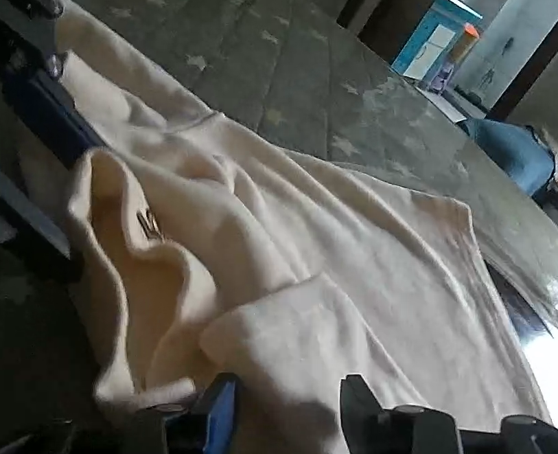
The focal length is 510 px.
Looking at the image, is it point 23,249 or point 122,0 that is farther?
point 122,0

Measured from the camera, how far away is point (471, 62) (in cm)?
405.6

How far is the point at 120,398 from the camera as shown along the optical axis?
0.414 ft

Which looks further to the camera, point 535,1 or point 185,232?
point 535,1

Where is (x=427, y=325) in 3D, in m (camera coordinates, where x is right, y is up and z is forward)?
(0.086, -0.057, 0.284)

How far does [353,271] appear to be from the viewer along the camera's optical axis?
0.286m

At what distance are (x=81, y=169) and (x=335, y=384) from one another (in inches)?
4.59

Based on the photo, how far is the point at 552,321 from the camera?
14.51 inches

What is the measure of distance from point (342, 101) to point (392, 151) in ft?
0.237

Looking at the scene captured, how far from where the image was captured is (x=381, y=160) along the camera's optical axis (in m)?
0.419

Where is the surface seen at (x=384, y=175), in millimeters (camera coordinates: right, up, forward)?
(83, 41, 396)

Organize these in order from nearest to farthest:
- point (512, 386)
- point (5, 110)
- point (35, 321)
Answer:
point (35, 321) < point (5, 110) < point (512, 386)

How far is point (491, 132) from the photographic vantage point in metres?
1.280

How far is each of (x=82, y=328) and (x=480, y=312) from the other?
0.257m

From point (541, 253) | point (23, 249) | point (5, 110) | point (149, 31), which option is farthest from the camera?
point (541, 253)

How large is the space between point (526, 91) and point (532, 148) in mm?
651

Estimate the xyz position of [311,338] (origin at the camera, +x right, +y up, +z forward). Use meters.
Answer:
(0.012, -0.040, 0.182)

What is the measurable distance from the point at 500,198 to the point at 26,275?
0.472 metres

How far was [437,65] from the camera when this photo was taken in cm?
345.9

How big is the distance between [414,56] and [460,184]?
9.768ft

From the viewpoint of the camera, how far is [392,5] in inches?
89.16

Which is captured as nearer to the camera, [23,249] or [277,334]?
[23,249]

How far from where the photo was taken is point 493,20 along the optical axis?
3.775 metres
